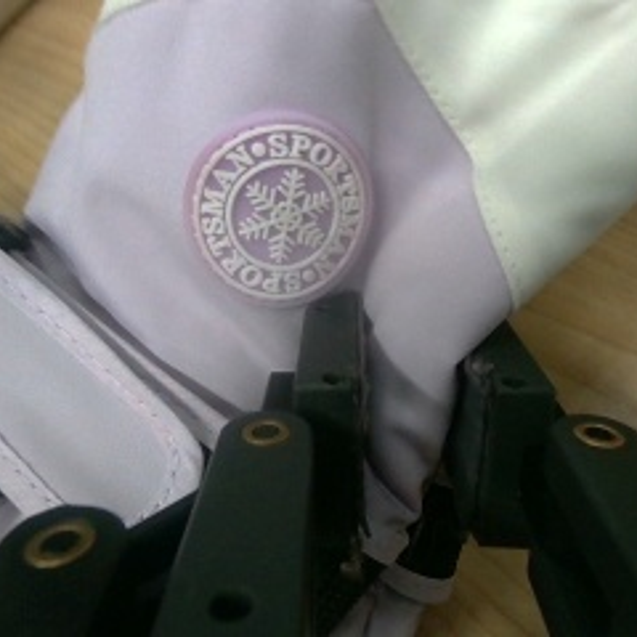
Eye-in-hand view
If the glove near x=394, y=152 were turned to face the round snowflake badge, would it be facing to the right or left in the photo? left
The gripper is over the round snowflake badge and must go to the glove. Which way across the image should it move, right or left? right
